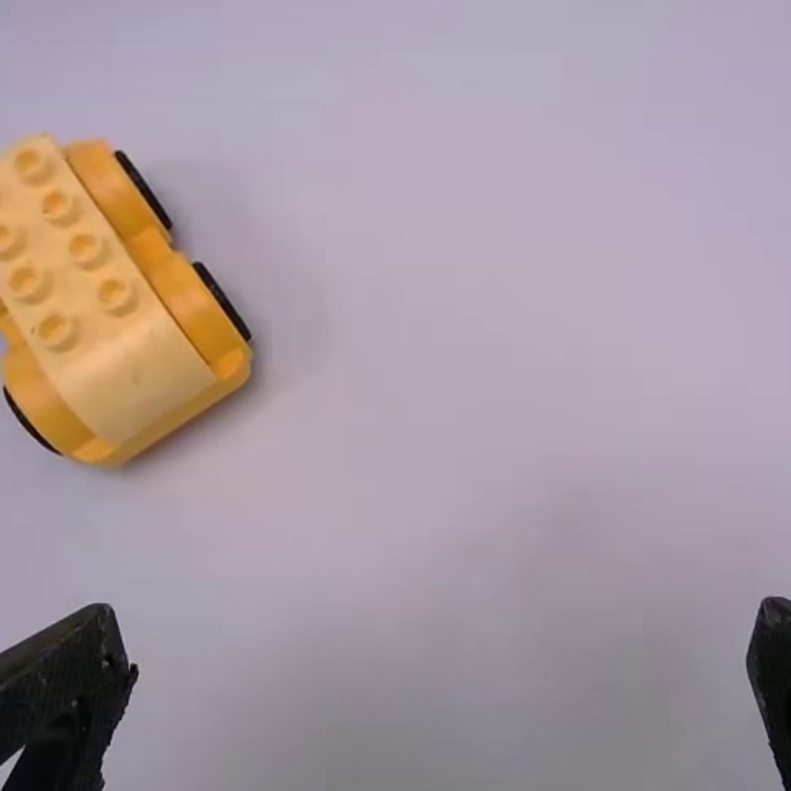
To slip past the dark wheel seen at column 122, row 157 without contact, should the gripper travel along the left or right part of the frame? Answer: right
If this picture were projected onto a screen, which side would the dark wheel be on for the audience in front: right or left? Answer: left
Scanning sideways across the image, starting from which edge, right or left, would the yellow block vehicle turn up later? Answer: right
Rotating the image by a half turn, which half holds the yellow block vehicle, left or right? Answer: right
